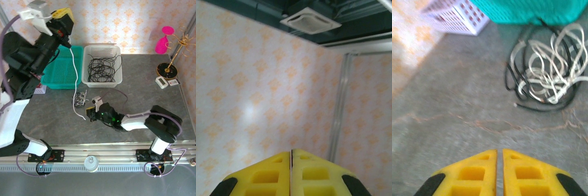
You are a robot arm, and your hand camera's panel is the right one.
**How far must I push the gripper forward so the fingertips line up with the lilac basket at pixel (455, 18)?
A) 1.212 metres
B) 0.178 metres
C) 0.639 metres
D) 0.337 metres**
D)

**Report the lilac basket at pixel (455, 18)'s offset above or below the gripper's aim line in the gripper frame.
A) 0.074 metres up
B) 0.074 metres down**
A)

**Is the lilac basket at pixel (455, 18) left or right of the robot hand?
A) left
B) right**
A)

